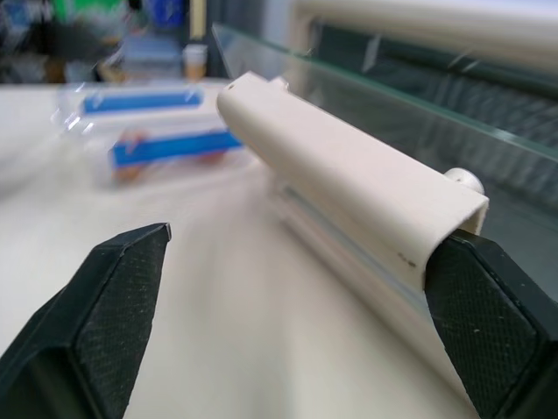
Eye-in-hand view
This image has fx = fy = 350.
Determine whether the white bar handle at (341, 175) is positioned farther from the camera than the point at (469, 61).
no

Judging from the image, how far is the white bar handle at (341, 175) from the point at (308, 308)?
Straight line: 6.6 inches.

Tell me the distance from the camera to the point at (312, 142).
Depth: 4.6 inches.

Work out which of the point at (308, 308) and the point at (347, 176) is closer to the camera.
Going with the point at (347, 176).

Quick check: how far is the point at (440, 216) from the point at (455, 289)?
It's about 0.7 inches.

